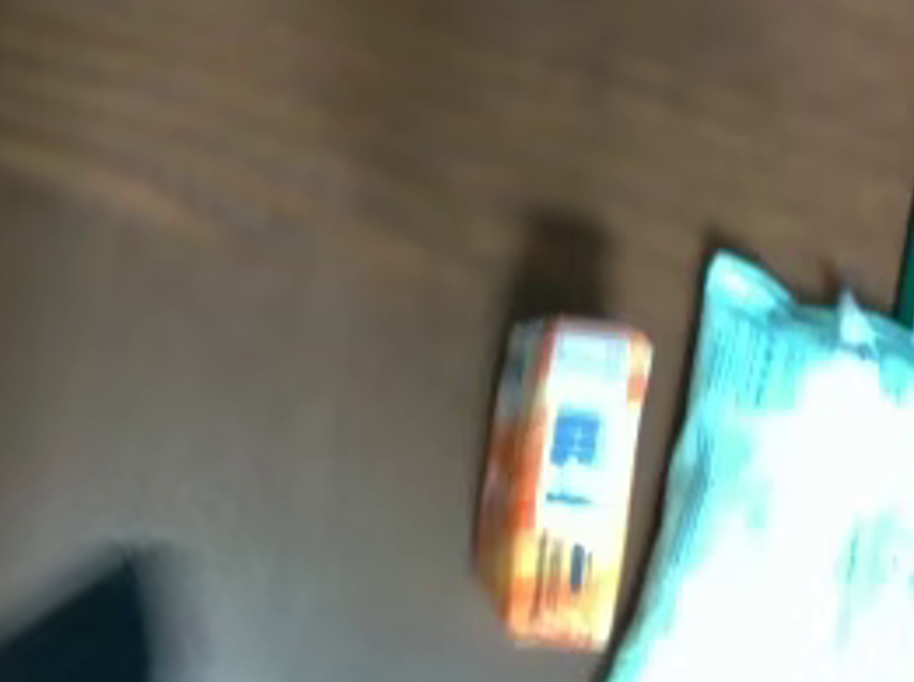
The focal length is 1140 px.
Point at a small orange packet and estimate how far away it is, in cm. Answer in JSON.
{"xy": [576, 368], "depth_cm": 27.7}
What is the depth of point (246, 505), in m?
0.307
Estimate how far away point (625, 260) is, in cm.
33.8
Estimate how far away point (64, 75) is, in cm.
31.2
